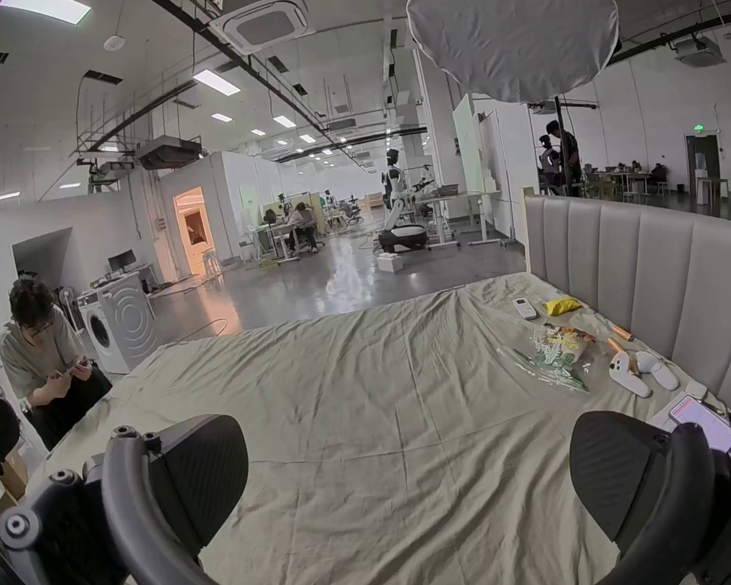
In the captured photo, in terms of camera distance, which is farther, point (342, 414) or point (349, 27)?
point (349, 27)

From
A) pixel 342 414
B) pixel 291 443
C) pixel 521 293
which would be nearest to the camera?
pixel 291 443

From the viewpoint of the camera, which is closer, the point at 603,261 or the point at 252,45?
the point at 603,261

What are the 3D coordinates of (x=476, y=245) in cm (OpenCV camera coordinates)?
(153.8, -66.2, 379.8)

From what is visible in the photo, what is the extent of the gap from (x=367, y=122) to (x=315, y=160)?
1.822m

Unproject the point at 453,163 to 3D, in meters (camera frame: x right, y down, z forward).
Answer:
(1.763, -2.655, 5.368)

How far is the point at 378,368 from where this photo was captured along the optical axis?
79.4 cm

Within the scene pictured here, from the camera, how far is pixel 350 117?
7215mm

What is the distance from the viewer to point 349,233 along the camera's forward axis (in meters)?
7.021

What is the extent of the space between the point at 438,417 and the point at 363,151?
25.221ft

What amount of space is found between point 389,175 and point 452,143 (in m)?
2.422

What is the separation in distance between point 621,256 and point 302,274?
14.089 ft

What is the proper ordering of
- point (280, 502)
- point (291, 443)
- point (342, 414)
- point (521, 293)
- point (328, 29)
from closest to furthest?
point (280, 502)
point (291, 443)
point (342, 414)
point (521, 293)
point (328, 29)

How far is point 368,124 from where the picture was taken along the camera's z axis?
716.4 centimetres

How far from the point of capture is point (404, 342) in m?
0.895

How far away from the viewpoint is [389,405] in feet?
2.102

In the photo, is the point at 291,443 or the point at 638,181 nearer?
the point at 291,443

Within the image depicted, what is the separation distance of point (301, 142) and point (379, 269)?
18.609ft

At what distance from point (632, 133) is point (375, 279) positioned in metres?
8.218

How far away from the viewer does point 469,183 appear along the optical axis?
4.023m

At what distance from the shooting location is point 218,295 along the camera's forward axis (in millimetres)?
4507

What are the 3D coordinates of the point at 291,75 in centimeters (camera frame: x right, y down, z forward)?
(-226.0, -582.9, 634.8)

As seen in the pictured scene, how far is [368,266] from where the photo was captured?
3.959 m
